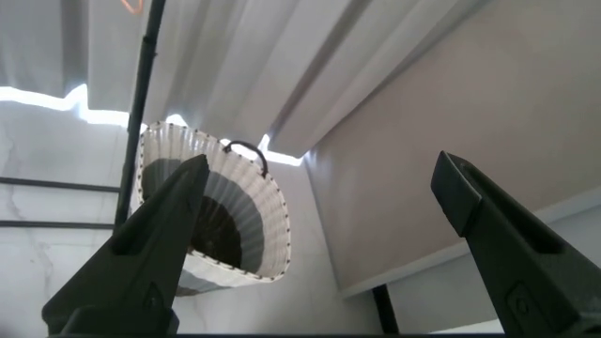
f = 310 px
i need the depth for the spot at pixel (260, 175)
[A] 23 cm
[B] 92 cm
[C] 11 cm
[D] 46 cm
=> B
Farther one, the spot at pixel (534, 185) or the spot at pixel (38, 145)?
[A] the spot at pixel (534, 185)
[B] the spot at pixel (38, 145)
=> B
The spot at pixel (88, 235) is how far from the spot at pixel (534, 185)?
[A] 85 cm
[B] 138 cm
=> B
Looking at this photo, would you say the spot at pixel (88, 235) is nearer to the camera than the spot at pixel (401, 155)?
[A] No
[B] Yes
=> B
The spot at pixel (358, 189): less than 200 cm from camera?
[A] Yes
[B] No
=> A
